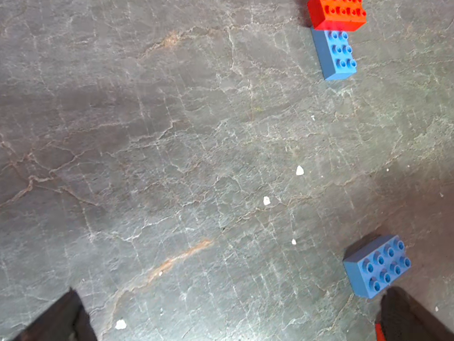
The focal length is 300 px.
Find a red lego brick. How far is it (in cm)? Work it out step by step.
Pixel: (337, 11)
Endpoints: (309, 10), (366, 13)
Apparent size = sqrt((366 - 309)^2 + (13 - 10)^2) = 57 px
Real size: about 6.6 cm
Distance from the camera = focal length * real size / apparent size = 300 * 6.6 / 57 = 34.7 cm
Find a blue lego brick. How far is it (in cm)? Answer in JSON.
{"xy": [379, 263], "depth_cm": 28.3}
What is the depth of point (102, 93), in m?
0.239
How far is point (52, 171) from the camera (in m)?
0.212
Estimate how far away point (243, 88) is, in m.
0.296
